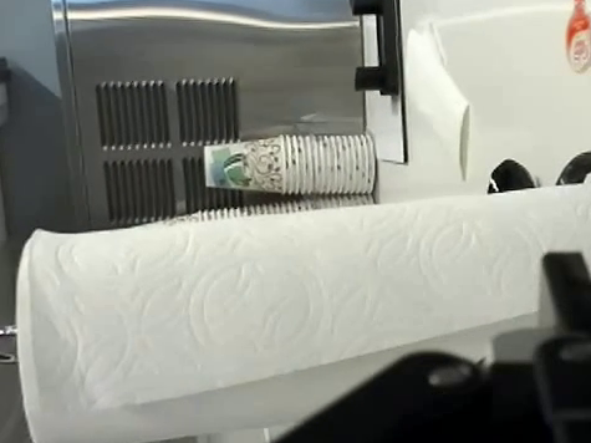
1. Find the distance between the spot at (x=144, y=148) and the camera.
140.3 cm
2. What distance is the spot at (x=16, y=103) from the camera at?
176.2 cm
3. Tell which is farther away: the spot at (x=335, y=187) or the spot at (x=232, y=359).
The spot at (x=335, y=187)
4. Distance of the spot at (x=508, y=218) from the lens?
44.4 cm
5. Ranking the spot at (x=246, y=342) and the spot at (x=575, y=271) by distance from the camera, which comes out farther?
The spot at (x=246, y=342)
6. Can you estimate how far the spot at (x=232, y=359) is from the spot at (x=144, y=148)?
101.9 cm
